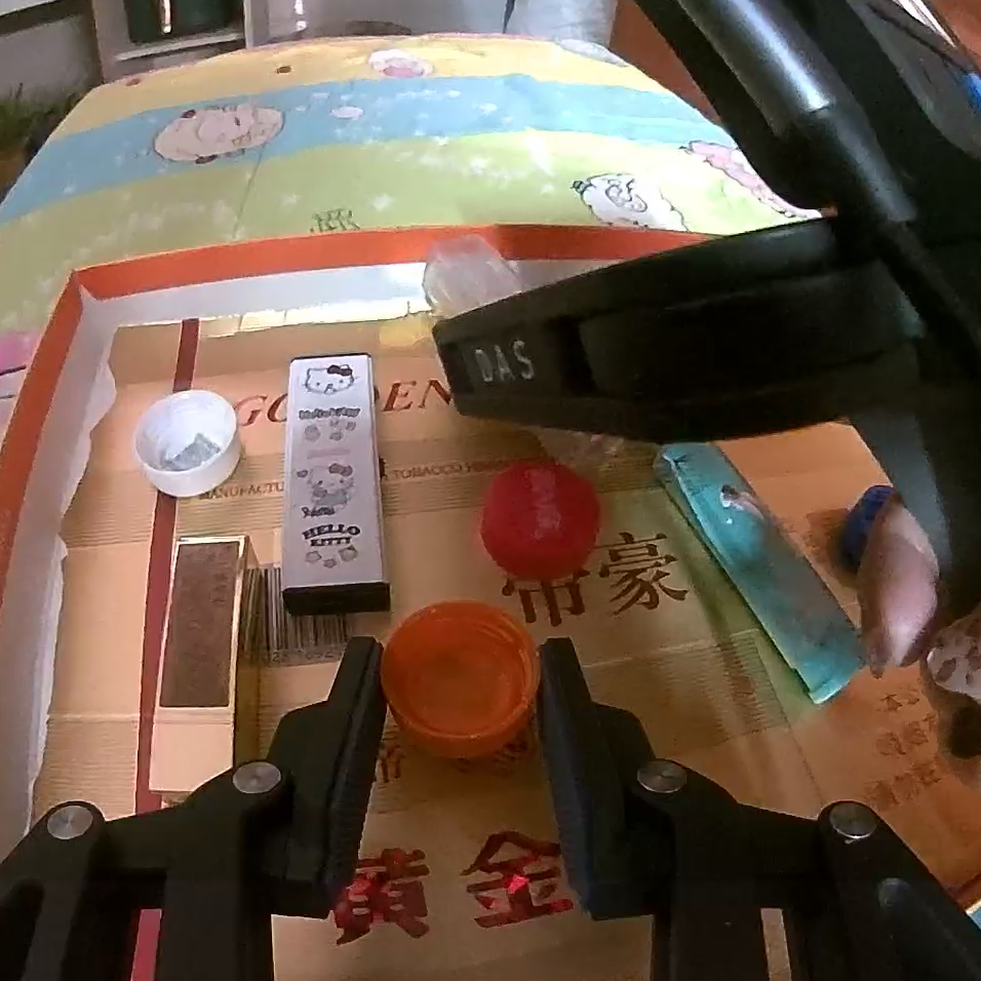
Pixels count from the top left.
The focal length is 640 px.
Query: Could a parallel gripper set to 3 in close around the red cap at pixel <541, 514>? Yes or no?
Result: yes
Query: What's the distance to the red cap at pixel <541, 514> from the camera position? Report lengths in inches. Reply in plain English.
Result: Roughly 6.0 in from the viewpoint.
